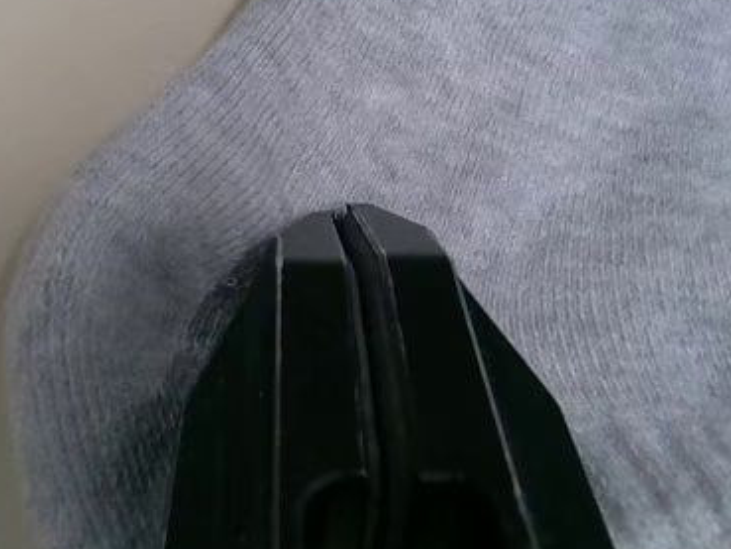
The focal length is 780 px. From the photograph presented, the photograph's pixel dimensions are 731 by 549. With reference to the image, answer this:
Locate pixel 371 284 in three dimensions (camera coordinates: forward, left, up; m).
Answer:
(0.072, 0.000, -0.001)

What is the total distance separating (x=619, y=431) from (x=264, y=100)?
60mm

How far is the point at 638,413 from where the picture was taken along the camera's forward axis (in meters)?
0.100

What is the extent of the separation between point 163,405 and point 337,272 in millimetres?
24

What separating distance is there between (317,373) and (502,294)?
0.048m

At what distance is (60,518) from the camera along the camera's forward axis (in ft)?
0.236

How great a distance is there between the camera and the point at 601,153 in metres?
0.116

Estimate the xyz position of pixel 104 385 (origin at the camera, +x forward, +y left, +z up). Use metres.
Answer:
(0.078, 0.027, -0.011)

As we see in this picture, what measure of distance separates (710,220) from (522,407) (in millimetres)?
64

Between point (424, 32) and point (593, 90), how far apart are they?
2.8 centimetres

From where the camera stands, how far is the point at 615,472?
0.094 meters

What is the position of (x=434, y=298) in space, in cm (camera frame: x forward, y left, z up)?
(7.1, -0.6, -0.2)

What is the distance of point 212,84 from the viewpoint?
3.84 inches

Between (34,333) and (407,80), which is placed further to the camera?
(407,80)

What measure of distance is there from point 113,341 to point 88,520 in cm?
1.8

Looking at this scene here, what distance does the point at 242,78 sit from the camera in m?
0.099

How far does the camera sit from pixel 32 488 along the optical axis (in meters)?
0.073

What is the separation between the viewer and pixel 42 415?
7.6 centimetres

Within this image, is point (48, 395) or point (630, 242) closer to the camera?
point (48, 395)

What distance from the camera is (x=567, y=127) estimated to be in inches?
4.58
